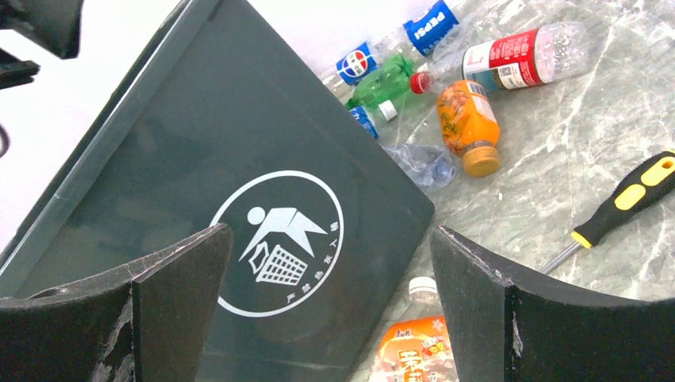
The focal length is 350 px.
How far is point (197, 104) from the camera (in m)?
0.223
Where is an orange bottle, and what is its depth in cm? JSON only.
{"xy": [470, 127], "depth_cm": 40.3}
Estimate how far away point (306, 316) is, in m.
0.331
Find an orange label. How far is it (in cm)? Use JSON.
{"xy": [413, 358], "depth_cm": 32.0}
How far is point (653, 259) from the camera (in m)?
0.275
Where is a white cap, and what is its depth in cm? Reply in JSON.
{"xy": [423, 284], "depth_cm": 37.6}
